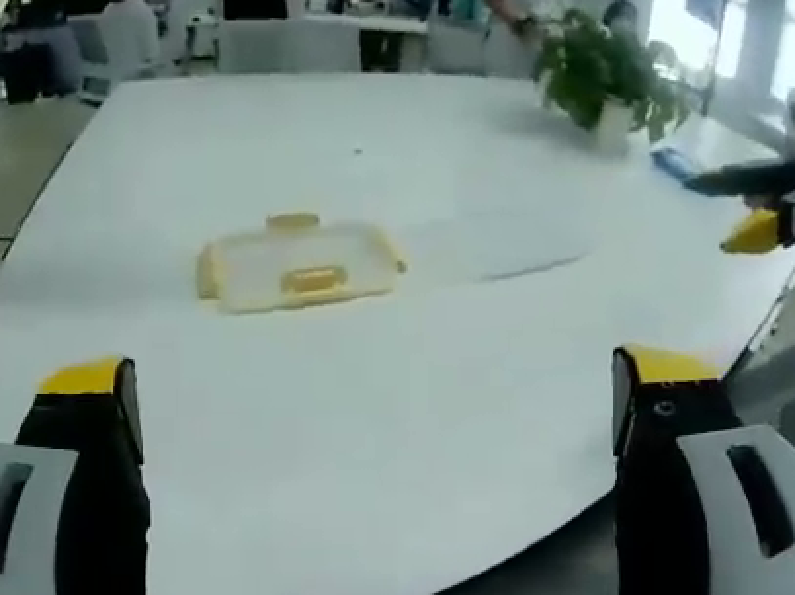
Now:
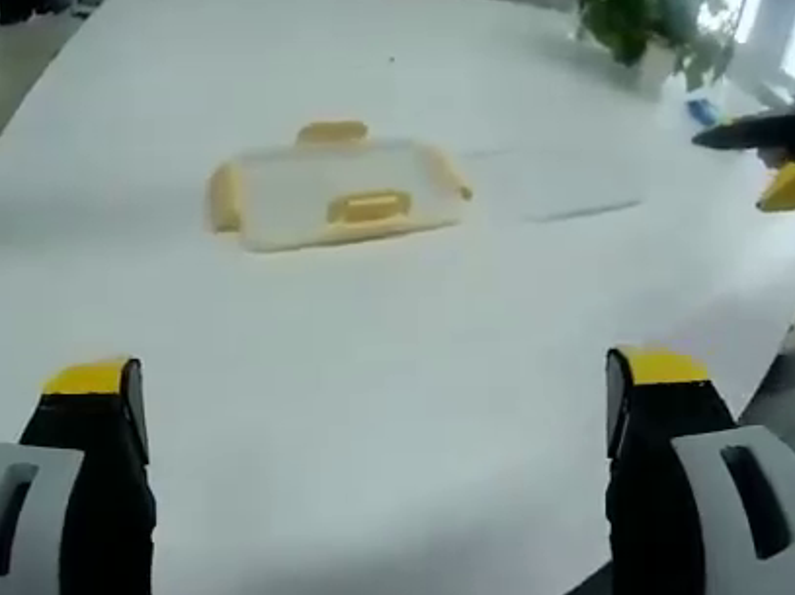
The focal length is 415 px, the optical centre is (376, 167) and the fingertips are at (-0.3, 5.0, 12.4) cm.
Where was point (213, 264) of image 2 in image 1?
[199, 324]
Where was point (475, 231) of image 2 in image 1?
[417, 293]
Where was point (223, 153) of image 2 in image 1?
[209, 234]
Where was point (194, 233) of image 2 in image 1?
[184, 299]
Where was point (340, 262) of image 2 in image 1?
[301, 323]
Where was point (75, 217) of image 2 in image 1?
[88, 284]
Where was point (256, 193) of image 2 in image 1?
[232, 269]
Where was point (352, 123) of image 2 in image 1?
[308, 215]
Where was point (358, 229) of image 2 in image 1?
[312, 296]
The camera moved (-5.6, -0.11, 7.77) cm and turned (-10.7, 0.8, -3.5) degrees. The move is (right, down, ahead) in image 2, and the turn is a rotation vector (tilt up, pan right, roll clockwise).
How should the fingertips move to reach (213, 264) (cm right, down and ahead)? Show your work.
In image 1: (199, 324)
Lens distortion: too large to triangulate
Depth by eye ≈ 24.4 cm
Right of the camera ≈ -10.3 cm
Down from the camera ≈ 6.2 cm
Offset = (right, down, depth) - fingertips = (-10.3, 6.2, 24.4) - (-0.3, 5.0, 12.4) = (-10.0, 1.2, 12.0) cm
Would the fingertips close on that exact spot? no
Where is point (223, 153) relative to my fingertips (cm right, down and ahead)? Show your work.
In image 1: (209, 234)
Lens distortion: too large to triangulate
Depth by eye ≈ 34.0 cm
Right of the camera ≈ -13.1 cm
Down from the camera ≈ -1.2 cm
Offset = (right, down, depth) - fingertips = (-13.1, -1.2, 34.0) - (-0.3, 5.0, 12.4) = (-12.8, -6.2, 21.6) cm
Would the fingertips close on that exact spot? no
